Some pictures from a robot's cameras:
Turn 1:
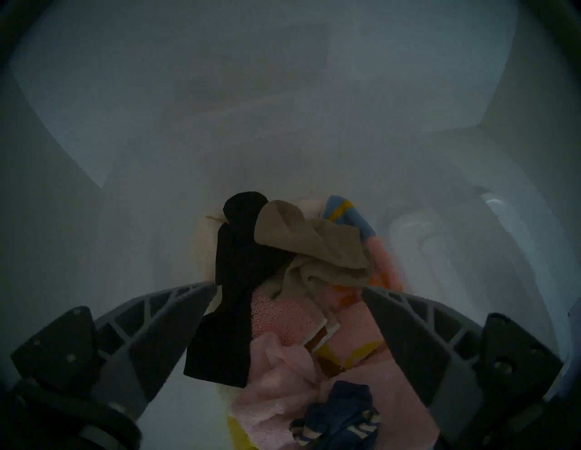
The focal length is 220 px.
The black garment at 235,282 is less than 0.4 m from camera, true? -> Yes
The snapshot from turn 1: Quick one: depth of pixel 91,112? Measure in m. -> 0.290 m
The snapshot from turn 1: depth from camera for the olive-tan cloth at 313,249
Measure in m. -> 0.245 m
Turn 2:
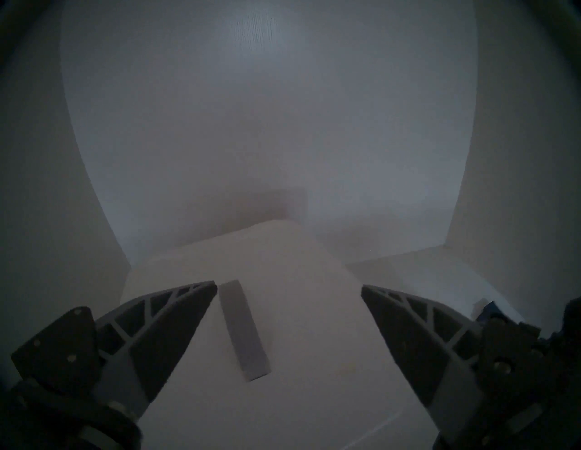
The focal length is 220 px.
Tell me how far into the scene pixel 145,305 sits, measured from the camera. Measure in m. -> 0.075 m
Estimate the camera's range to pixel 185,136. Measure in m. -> 0.433 m
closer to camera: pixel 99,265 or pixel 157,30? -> Pixel 157,30
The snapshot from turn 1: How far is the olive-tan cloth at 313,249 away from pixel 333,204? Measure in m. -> 0.117 m
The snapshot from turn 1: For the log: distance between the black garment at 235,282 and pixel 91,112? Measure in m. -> 0.361 m
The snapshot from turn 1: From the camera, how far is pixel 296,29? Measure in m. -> 0.285 m
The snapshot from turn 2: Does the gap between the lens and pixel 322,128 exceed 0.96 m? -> No
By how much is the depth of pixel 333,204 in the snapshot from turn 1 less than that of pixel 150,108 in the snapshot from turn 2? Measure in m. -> 0.057 m
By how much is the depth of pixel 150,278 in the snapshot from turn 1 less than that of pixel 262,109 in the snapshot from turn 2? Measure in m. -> 0.066 m
